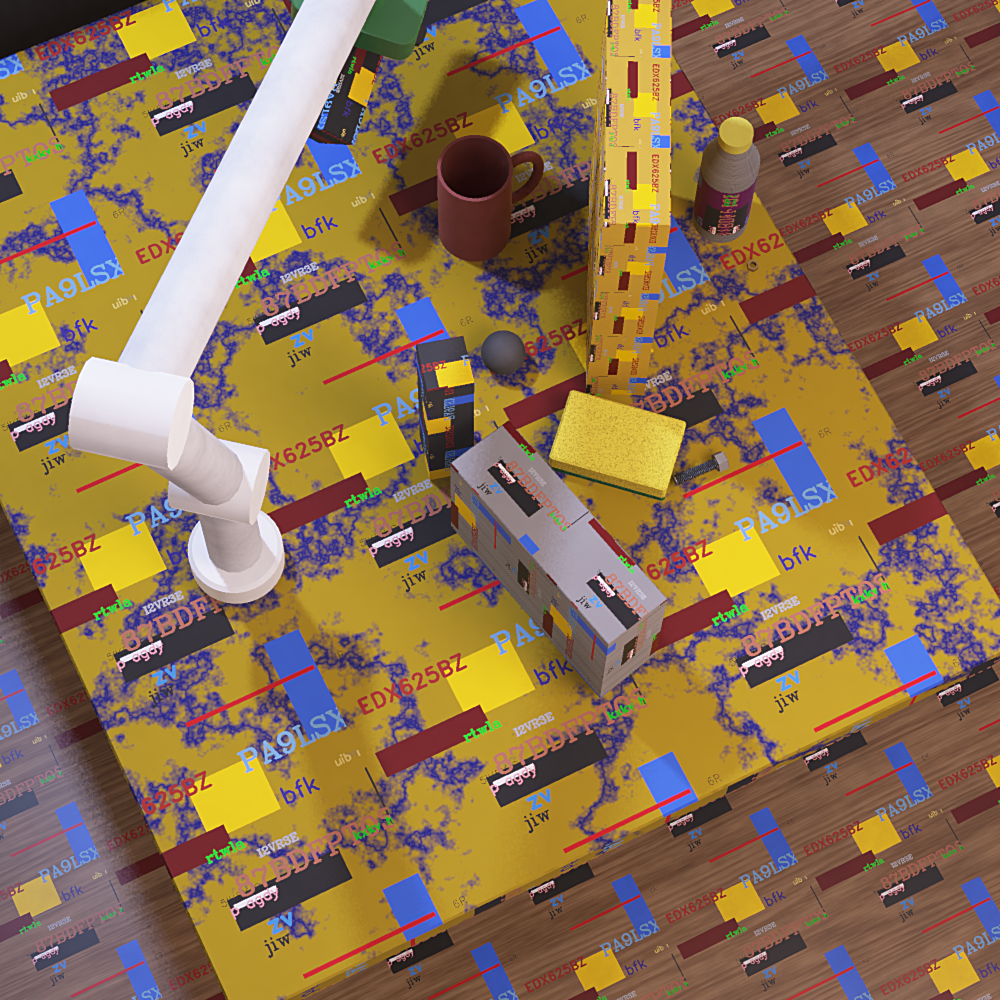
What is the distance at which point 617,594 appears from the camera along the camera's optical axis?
2113 millimetres

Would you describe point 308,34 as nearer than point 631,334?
Yes

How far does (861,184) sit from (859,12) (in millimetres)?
249

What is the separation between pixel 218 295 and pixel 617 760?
0.631 metres

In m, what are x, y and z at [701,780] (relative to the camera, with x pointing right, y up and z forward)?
(0.171, -0.238, 2.203)

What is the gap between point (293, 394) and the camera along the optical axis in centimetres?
233.3

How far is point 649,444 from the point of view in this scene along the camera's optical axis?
7.512 feet

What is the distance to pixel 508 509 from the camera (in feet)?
7.021

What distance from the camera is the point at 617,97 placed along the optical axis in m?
2.079

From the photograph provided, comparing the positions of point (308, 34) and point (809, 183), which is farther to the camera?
point (809, 183)

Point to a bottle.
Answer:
(726, 182)

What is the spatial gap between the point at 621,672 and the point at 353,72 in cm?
56.8

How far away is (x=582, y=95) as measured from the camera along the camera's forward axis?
2.453 metres

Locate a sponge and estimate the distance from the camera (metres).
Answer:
(617, 445), 2.289 metres

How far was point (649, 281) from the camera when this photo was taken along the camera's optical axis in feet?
6.981

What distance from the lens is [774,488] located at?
230.5 centimetres

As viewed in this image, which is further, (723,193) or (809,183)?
(809,183)

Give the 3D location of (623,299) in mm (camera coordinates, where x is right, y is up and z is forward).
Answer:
(103, 167, 2160)

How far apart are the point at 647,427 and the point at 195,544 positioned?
0.410 meters
